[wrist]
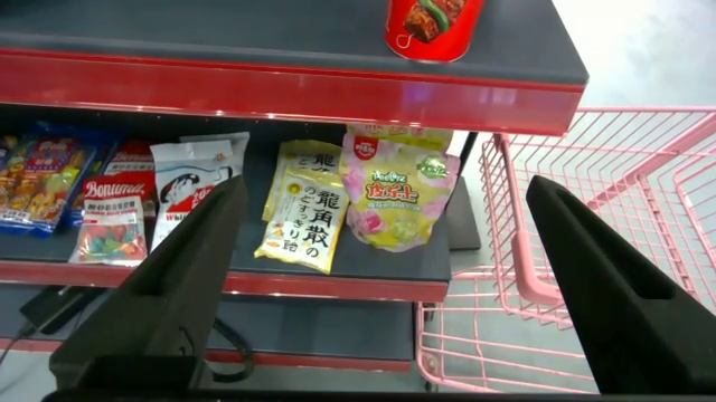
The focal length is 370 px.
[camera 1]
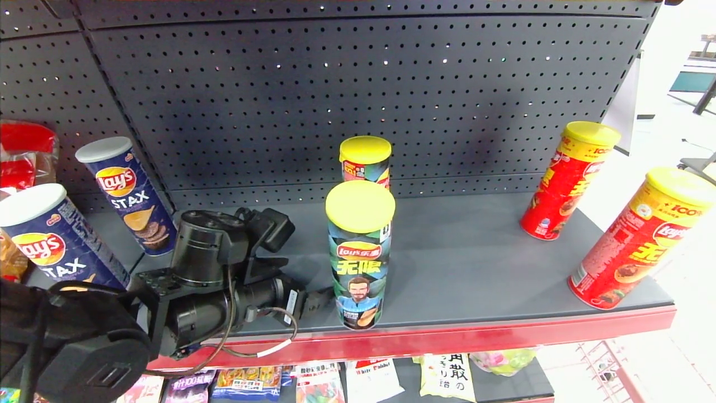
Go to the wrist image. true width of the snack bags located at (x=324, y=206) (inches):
5
